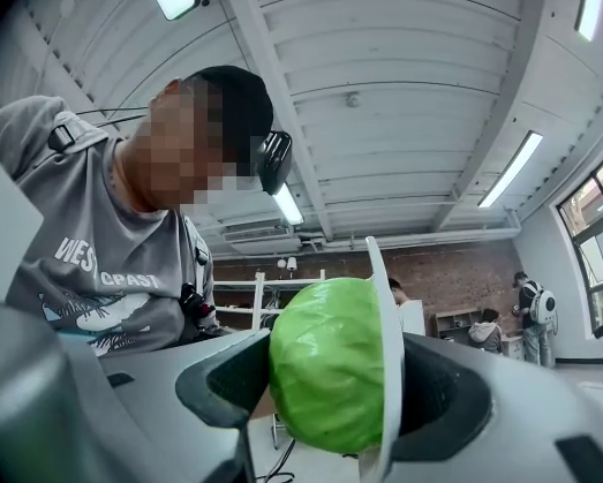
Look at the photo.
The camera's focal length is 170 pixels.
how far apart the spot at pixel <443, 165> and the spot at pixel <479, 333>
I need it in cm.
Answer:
200.0 cm
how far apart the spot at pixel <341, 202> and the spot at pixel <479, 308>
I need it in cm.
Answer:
288.1 cm
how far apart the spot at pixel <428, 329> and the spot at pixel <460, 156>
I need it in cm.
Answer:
248.9 cm
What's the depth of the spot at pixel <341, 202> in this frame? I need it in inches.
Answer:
95.6 in
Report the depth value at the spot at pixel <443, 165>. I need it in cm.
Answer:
156.7 cm
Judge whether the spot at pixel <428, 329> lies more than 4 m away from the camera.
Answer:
No
